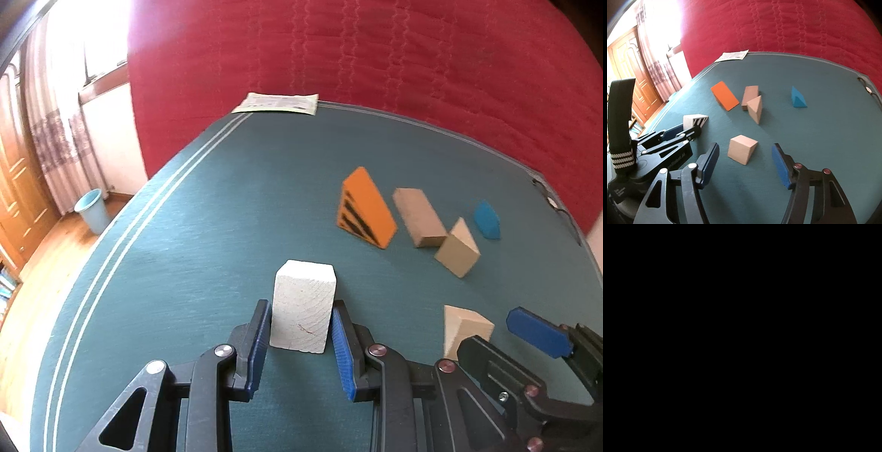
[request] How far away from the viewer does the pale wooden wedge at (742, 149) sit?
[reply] 0.127 meters.
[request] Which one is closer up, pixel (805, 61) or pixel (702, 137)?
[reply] Pixel (702, 137).
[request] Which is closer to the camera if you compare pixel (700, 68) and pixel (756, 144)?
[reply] Pixel (756, 144).
